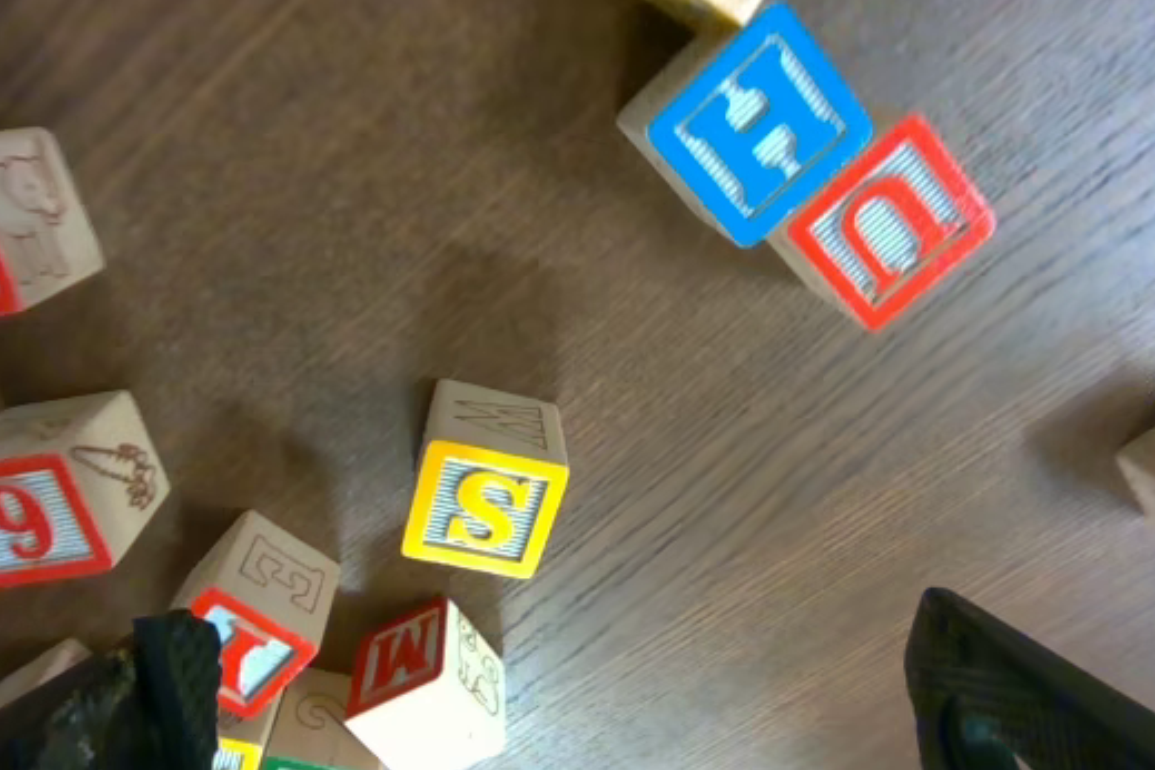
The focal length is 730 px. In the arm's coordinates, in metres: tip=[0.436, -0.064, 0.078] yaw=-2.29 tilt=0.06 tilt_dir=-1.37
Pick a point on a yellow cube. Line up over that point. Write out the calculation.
Yellow cube: at (490, 484)
Where the gripper would land: (524, 426)
Gap right in the picture ≈ -0.007 m
Gap up in the picture ≈ -0.010 m
Picture right, in the arm's axes = (cos(yaw), sin(yaw)) = (cos(-2.29), sin(-2.29)) = (-0.659, -0.752)
Picture up, in the arm's axes = (-sin(yaw), cos(yaw)) = (0.752, -0.659)
Move = gap right × picture right + gap up × picture up = -0.007 × (-0.659, -0.752) + (-0.010) × (0.752, -0.659) = (-0.003, 0.012) m
Goal = tip + move = (0.436, -0.064) + (-0.003, 0.012) = (0.433, -0.052) m
Length of the move = √((-0.003)² + 0.012²) = 0.012 m
Lined up to begin with (within 0.02 m)? 0.012 < 0.02, so yes
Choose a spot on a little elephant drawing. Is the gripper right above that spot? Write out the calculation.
Little elephant drawing: at (21, 199)
Where the gripper would land: (524, 426)
Gap right in the picture ≈ -0.097 m
Gap up in the picture ≈ 0.047 m
Picture right, in the arm's axes = (cos(yaw), sin(yaw)) = (cos(-2.29), sin(-2.29)) = (-0.659, -0.752)
Picture up, in the arm's axes = (-sin(yaw), cos(yaw)) = (0.752, -0.659)
Move = gap right × picture right + gap up × picture up = -0.097 × (-0.659, -0.752) + 0.047 × (0.752, -0.659) = (0.099, 0.042) m
Goal = tip + move = (0.436, -0.064) + (0.099, 0.042) = (0.535, -0.022) m
Length of the move = √(0.099² + 0.042²) = 0.108 m
Lined up (within 0.02 m)? 0.108 ≥ 0.02, so no
